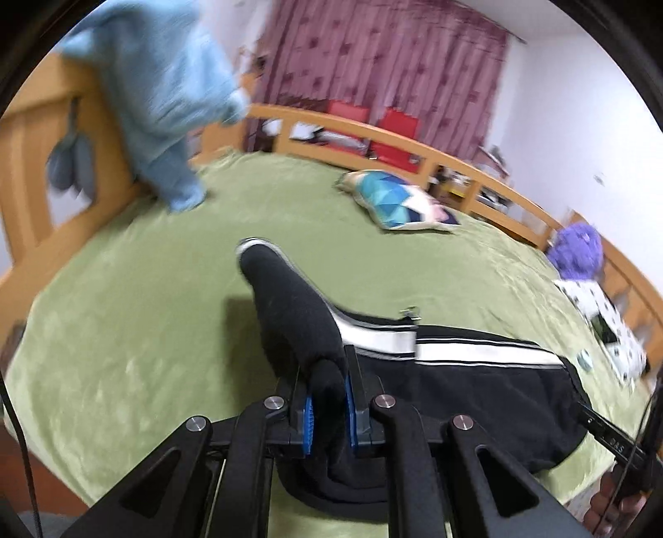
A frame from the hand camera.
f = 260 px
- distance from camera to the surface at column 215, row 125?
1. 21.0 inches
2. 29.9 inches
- 2
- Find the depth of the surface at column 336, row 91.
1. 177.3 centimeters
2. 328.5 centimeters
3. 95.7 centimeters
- 1
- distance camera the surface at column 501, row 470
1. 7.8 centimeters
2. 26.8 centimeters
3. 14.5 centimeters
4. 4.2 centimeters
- 4
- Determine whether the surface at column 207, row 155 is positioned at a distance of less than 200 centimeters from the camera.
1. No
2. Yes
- 2
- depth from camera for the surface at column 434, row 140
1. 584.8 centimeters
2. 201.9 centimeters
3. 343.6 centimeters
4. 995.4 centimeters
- 2
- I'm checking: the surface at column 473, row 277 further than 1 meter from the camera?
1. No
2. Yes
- 1
